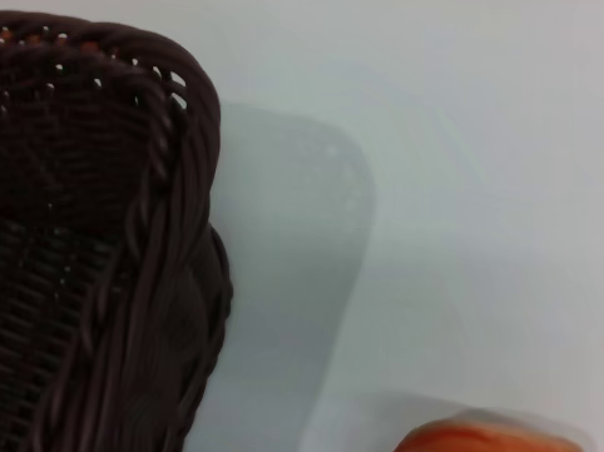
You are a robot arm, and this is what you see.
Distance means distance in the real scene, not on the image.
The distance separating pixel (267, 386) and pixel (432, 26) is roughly 6 inches.
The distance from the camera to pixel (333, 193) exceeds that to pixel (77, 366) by 5 inches.
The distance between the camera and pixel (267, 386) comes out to 11 inches.
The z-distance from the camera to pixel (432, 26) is 13 inches.
